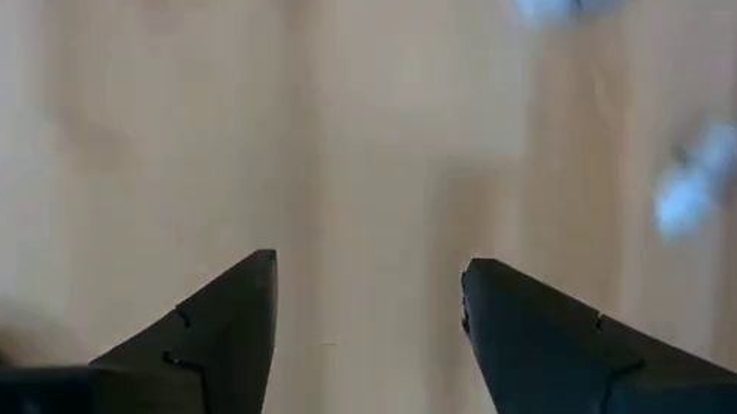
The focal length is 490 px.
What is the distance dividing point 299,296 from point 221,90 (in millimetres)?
108

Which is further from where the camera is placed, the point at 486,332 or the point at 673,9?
the point at 673,9

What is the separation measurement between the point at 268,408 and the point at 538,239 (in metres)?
0.16

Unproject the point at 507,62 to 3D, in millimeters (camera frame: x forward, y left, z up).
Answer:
(228, -64, 68)

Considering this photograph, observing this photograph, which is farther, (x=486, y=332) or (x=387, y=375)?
(x=387, y=375)

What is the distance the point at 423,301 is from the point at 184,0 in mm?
185

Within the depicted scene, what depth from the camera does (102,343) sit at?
0.787 feet

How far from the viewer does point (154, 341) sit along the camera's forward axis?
6.3cm

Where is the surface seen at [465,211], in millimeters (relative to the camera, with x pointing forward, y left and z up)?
(237, -46, -2)

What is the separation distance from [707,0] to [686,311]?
0.478ft

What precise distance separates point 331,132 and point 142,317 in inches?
5.26

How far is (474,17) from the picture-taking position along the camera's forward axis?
225mm

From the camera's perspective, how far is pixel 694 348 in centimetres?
25.0

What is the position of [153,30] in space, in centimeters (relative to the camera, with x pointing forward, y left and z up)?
(22.0, 10.3, 8.4)

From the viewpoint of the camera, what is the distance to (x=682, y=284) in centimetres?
24.5

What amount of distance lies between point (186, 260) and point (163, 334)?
0.598ft

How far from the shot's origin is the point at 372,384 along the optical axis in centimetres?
24.8

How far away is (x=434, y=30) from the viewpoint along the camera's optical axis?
225 millimetres

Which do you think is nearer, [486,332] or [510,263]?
[486,332]

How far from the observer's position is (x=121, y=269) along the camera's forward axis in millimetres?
235

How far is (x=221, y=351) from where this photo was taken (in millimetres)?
65
